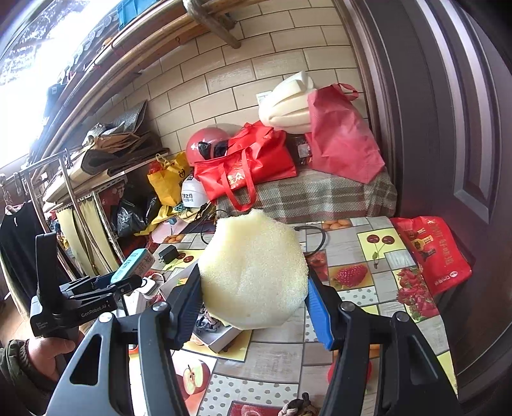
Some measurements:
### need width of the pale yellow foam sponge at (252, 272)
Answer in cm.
6.0 centimetres

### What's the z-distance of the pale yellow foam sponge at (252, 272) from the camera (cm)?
The depth is 10.6 centimetres.

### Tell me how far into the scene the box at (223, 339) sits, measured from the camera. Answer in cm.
It's roughly 32.1 centimetres from the lens.

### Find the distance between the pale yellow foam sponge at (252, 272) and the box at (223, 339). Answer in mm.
Around 300 millimetres, point to point.

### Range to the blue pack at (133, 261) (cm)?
I'd say 23.6 centimetres.

